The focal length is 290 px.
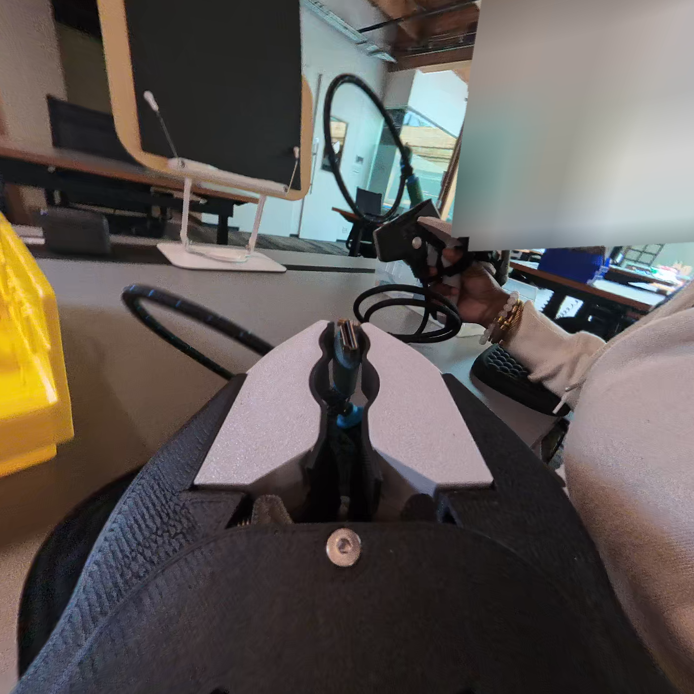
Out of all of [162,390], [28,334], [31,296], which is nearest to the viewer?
[31,296]

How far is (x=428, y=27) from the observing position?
4243 millimetres

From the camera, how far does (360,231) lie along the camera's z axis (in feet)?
9.14

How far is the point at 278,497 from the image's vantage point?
2.59 inches

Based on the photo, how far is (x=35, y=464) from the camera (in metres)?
0.16

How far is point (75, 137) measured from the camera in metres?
1.75

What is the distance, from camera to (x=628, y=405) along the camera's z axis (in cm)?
12.8

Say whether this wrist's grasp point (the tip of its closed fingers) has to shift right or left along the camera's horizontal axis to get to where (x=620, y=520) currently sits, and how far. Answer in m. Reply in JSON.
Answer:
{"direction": "right", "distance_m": 0.106}

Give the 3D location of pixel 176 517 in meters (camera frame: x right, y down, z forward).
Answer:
(-0.033, 0.033, 0.057)

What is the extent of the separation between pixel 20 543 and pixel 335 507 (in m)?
0.15

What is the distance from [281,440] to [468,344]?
0.49m

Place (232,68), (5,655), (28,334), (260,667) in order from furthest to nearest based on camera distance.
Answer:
(232,68) > (28,334) > (5,655) > (260,667)

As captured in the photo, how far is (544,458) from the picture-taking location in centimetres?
29.5

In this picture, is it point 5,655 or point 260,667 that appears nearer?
point 260,667

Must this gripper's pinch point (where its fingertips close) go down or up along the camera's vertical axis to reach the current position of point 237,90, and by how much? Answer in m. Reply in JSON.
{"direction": "up", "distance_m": 0.434}

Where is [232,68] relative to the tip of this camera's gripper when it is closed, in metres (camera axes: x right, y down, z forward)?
(-0.193, -0.461, 0.349)

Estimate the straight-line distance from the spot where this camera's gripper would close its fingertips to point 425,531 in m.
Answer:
0.10

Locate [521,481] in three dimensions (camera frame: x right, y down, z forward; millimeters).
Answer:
(38, 29, 63)

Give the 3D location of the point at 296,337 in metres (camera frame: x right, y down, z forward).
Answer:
(-0.020, -0.004, 0.113)

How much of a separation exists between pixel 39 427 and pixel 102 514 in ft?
0.17

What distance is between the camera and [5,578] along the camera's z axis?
0.12 m

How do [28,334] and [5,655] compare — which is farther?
[28,334]

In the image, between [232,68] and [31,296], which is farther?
[232,68]

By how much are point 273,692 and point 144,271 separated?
546 millimetres

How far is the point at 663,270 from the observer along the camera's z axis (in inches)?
143.89

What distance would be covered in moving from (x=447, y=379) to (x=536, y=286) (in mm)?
2029

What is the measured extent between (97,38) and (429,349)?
763.5 cm
